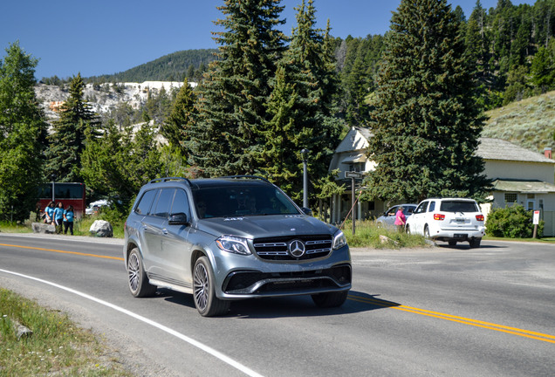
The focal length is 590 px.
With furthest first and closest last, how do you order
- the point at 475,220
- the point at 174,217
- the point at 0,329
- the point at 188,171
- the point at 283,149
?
the point at 188,171
the point at 283,149
the point at 475,220
the point at 174,217
the point at 0,329

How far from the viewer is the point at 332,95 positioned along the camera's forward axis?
54.6m

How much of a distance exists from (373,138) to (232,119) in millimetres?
10497

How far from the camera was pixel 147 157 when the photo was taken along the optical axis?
147 ft

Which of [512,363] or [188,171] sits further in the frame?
[188,171]

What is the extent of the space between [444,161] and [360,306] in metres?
34.5

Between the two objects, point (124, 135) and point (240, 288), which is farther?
point (124, 135)

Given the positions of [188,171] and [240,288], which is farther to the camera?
[188,171]

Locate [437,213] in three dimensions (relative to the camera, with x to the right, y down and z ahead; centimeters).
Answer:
(669, 104, 2480)

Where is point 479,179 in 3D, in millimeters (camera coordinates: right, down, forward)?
(14393, -653, 42312)

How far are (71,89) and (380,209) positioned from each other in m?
40.5

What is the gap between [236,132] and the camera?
4422 centimetres

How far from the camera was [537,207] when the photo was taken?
1982 inches

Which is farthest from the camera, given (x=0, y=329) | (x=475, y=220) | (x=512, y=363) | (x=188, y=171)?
(x=188, y=171)

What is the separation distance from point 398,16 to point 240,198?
37746mm

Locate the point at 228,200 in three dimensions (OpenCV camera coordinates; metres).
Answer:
(-0.75, 0.18, 9.05)

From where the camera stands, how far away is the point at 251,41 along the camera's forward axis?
136 feet

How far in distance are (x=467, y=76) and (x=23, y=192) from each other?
35286mm

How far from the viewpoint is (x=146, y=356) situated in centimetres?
619

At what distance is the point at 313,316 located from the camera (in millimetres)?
8195

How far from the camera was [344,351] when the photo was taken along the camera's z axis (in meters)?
6.18

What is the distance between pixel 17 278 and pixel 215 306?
7576mm

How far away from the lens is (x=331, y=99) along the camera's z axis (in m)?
54.4
